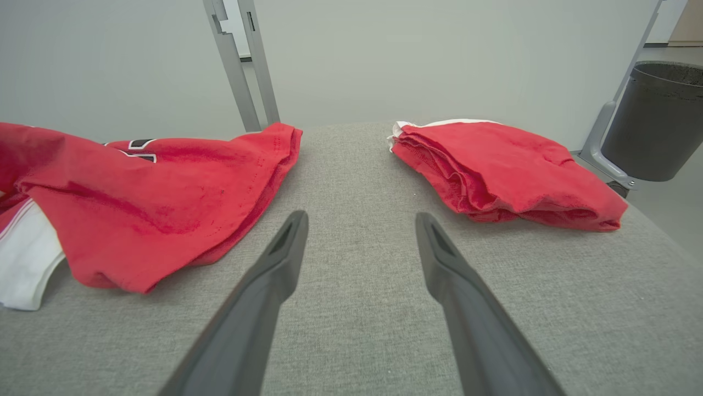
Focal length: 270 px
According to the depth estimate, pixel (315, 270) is 19.2 cm from the camera.
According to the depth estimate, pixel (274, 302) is 7.5 cm from the camera.
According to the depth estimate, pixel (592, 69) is 68.9 cm from the camera.
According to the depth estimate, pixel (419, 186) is 26.2 cm from the camera.
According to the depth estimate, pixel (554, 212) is 20.8 cm from the camera.
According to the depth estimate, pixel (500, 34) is 61.9 cm from the camera.
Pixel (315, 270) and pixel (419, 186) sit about 13.1 cm from each other.
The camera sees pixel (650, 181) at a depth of 81.8 cm.
